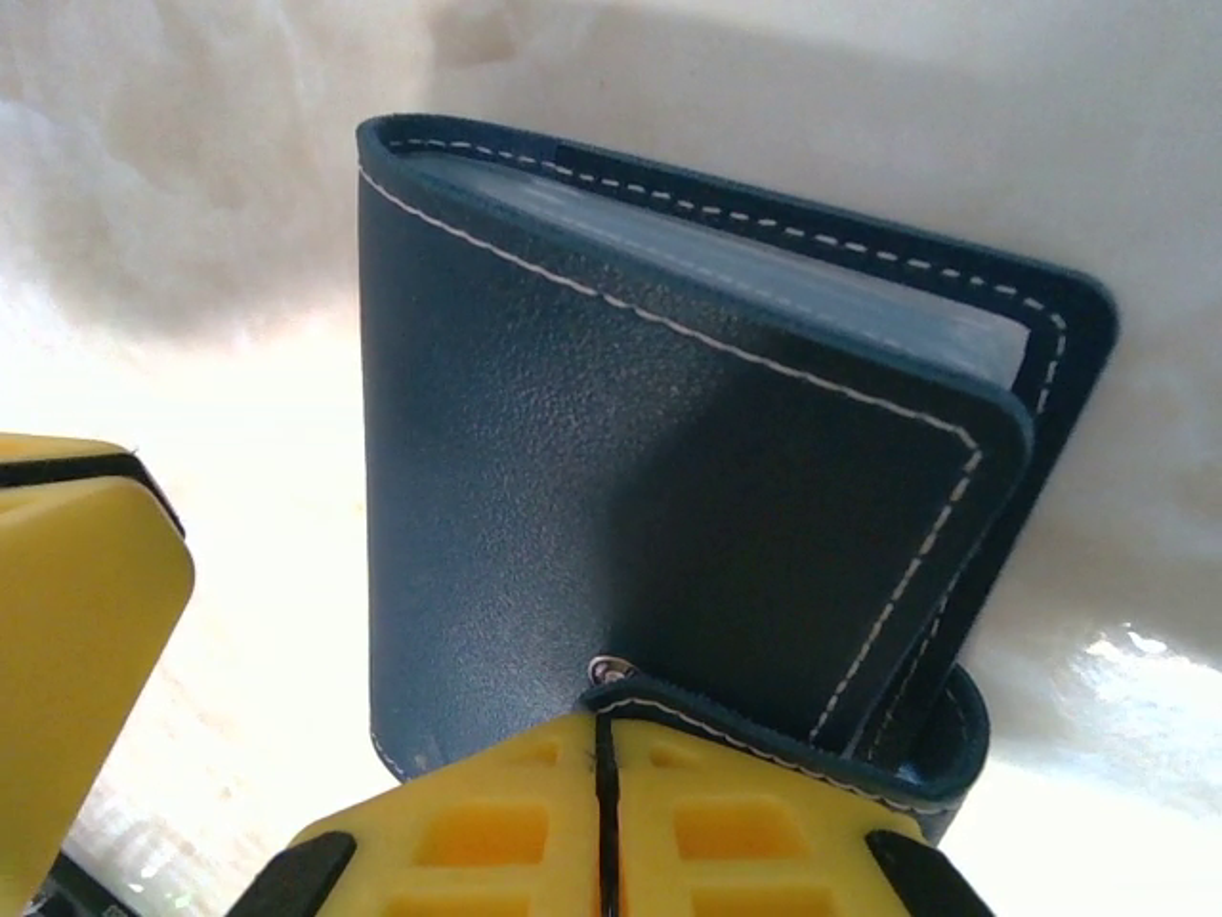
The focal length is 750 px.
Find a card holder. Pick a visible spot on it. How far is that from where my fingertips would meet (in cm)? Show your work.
Where the fingertips would meet: pixel (616, 750), depth: about 9.3 cm
Card holder: pixel (655, 447), depth: about 7.0 cm
Forward = object depth - fingertip depth = 7.0 - 9.3 = -2.3 cm
Right of the fingertips: about 0.4 cm
Down from the fingertips: about -3.7 cm
Total distance = sqrt(forward^2 + right^2 + down^2) = sqrt((-2.3)^2 + 0.4^2 + (-3.7)^2) = 4.4 cm
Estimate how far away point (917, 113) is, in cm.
6.6
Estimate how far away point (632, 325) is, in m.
0.07
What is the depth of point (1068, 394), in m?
0.07
